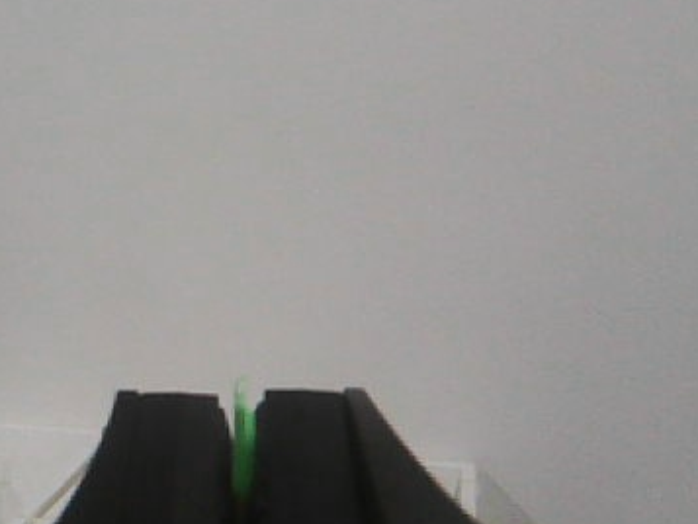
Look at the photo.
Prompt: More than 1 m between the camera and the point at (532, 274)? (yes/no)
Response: no

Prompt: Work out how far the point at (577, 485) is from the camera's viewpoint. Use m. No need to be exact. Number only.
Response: 0.83

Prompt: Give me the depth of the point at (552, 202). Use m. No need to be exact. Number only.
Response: 0.78

